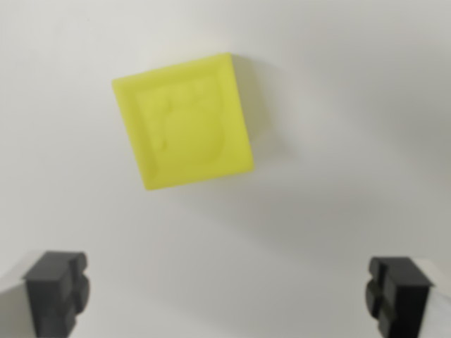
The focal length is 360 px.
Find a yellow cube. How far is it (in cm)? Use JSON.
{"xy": [180, 109], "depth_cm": 16.3}
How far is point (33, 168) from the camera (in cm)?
22.5
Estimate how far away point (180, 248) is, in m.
0.237
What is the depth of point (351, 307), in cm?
24.7
